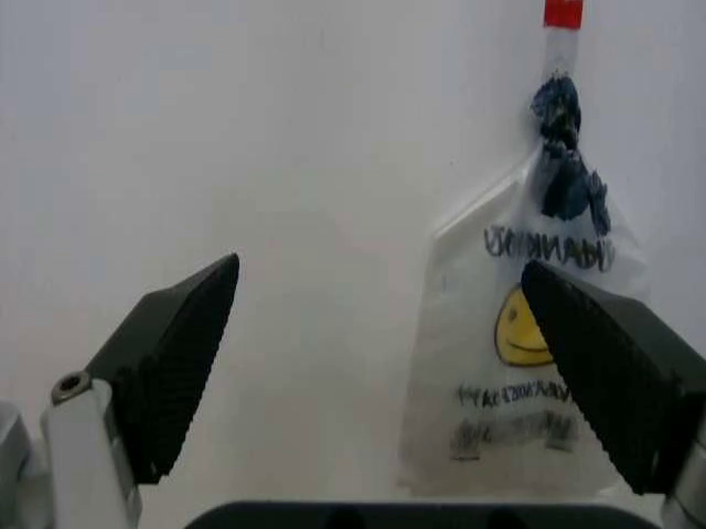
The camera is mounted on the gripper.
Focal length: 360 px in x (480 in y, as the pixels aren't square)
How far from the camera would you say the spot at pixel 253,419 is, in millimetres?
419 millimetres

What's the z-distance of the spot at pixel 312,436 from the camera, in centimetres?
43.8 centimetres

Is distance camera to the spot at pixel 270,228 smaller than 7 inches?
No

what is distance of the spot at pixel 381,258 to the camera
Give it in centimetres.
42.0 centimetres

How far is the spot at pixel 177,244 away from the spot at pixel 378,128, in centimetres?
23.5 centimetres

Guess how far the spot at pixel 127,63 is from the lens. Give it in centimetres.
34.0 centimetres

